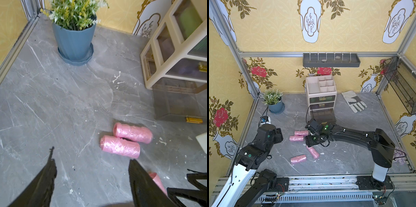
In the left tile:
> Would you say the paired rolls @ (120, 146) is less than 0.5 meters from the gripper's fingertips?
yep
